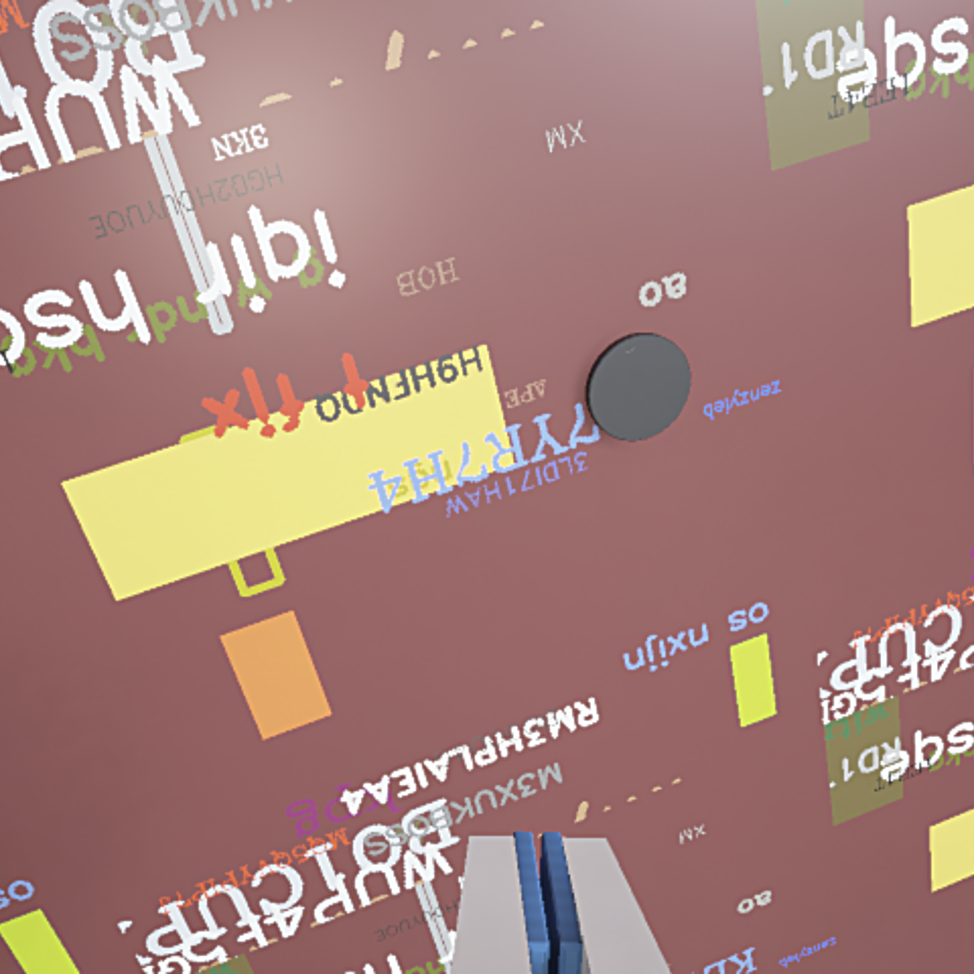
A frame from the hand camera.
Please report the up or down distance, in the wrist camera image, between the gripper's pointing line and the coin @ (x=638, y=386). In millimetres, please. Number only. Count down as positive.
-36

Tell me how far the end effector's fingertips are from the point at (x=100, y=212). In millimetres, please. Number only.
108

sideways offset the coin @ (x=638, y=386) vs gripper
In millimetres, please. Number only. Count right as positive.
+25

Distance of the coin @ (x=638, y=386) from the lens? In millimetres, please. Number only.
169

Would the point at (x=291, y=843) remain out ahead of the end effector after it moves 200 mm forward? Reply YES or NO.
NO.

Q: fingertip offset to the point at (x=55, y=147) in gripper frame? In millimetres, please. Number only. Positive means right and down and forward.
(-64, -74, +60)

Based on this wrist cam shot, is the point at (x=291, y=843) left of where the TCP is now? Reply YES or NO.
YES.

